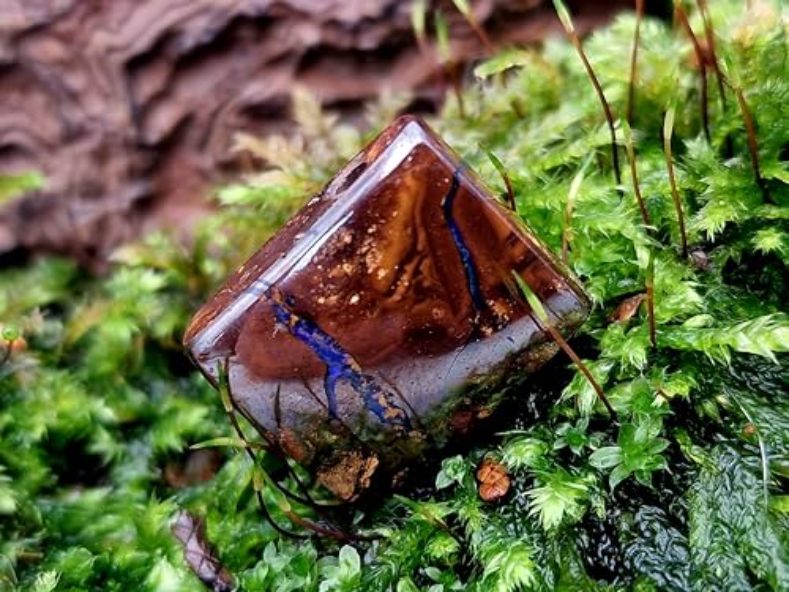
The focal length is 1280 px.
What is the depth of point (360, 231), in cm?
6.3
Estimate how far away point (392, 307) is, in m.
0.065
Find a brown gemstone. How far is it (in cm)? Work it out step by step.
Pixel: (384, 313)
Edges: (248, 417), (513, 215)
Size in the image = sqrt((513 - 248)^2 + (417 - 215)^2) = 333 px
Physical size ≈ 1.7 cm
Distance = focal length * physical size / size in the image = 1280 * 1.7 / 333 = 6.5 cm
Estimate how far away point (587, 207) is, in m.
0.076
